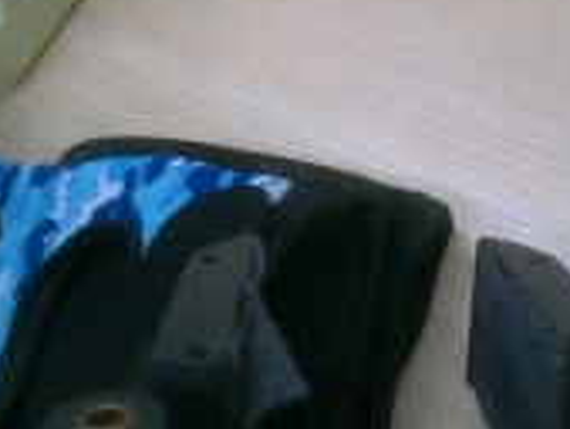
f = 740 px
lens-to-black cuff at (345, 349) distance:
0.112 m
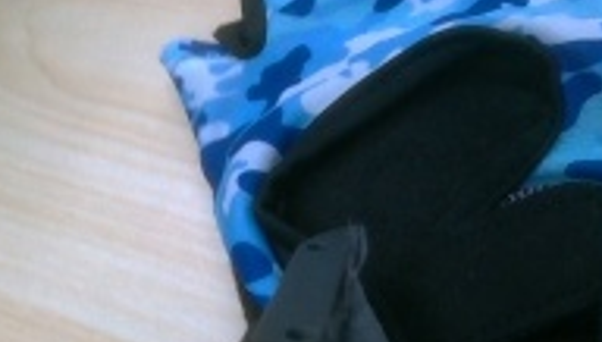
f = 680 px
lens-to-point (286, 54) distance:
0.154 m
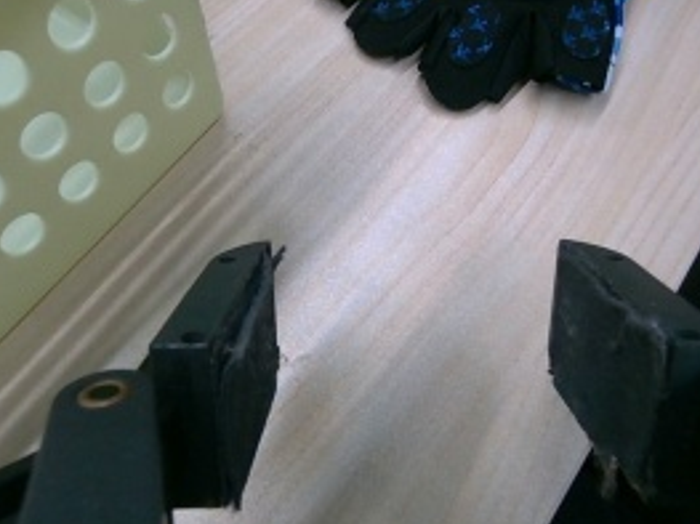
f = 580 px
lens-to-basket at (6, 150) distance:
0.099 m
